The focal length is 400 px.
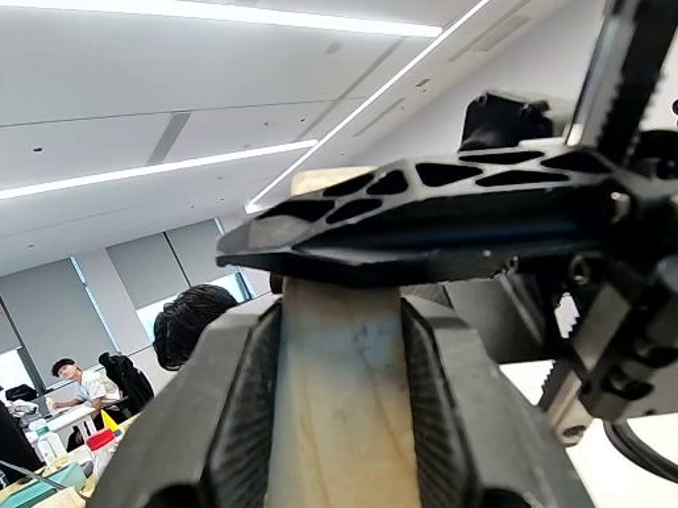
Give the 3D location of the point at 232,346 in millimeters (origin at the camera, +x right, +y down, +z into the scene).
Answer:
(-20, 17, 73)

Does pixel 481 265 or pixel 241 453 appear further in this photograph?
pixel 481 265

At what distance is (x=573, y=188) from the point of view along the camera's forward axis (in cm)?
9.6

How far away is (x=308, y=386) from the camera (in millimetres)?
85

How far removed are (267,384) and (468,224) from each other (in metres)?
0.056

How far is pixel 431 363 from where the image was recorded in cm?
6.9

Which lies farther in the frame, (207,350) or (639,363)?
(639,363)

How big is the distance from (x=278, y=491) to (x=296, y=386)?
21 mm

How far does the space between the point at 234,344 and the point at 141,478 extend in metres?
0.027

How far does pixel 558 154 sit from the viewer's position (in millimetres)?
106

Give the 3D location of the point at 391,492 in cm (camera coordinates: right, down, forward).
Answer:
(1.1, 4.9, 8.0)

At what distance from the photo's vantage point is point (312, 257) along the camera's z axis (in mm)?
89

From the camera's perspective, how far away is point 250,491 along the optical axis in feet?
0.223

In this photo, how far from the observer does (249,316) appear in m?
0.082

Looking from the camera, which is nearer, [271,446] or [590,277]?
[271,446]

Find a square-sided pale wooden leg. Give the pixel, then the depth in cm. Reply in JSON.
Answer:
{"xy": [346, 463], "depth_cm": 8.1}

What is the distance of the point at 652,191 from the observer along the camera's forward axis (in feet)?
0.317

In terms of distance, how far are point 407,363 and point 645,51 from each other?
0.302 feet
